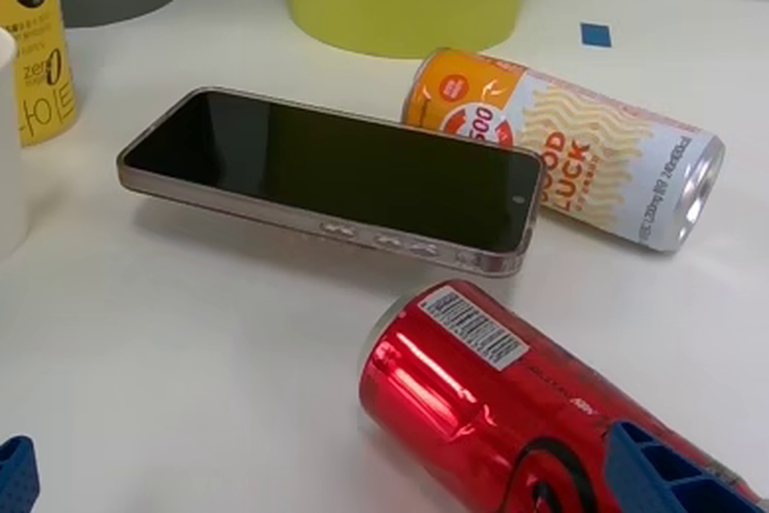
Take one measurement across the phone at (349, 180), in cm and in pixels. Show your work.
Physical span ≈ 16.0 cm
Edge pixels: (141, 136), (533, 219)
Span in the image = √((533 − 141)² + (219 − 136)²) = 401 px
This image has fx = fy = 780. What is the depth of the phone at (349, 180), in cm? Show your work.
Distance from the camera = focal length × physical span ÷ span in the image = 780 × 16.0 ÷ 401 = 31.1 cm
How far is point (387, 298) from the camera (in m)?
0.30
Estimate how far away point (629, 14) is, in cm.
55.2
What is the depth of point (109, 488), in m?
0.23
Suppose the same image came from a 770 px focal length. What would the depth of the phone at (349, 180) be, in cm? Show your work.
Distance from the camera = focal length × physical span ÷ span in the image = 770 × 16.0 ÷ 401 = 30.7 cm
